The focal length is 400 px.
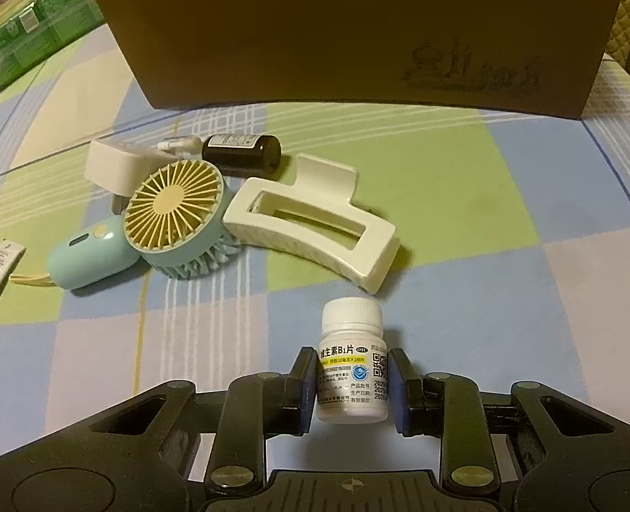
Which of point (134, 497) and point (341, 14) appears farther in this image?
point (341, 14)

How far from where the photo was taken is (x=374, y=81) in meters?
0.26

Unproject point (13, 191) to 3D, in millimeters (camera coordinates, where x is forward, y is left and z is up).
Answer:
(317, 295, 62)

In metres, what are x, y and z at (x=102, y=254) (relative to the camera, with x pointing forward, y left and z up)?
(0.216, 0.124, 0.001)

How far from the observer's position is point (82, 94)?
373 mm

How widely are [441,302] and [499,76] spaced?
154 millimetres

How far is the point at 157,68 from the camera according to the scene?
0.908ft

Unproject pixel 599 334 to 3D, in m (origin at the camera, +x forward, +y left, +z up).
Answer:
(0.164, -0.139, -0.039)

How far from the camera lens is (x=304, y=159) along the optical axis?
0.20 m

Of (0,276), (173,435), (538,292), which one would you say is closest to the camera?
(173,435)

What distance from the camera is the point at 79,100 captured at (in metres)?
0.37

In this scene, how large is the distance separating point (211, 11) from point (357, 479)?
0.27 metres

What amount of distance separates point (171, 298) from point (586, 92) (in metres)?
0.29

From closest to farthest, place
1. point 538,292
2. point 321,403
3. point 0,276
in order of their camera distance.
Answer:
1. point 321,403
2. point 538,292
3. point 0,276

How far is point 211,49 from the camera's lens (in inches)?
10.00

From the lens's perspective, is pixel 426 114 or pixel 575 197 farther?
pixel 426 114

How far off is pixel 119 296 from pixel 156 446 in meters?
0.19

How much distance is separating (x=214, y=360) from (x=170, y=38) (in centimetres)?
21.9

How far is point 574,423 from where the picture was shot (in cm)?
6.8

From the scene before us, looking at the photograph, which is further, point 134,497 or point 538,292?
point 538,292

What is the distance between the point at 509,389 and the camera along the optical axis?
0.16m

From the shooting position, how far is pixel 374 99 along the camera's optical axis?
0.27 m

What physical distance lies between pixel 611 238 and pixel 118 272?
29.6 cm
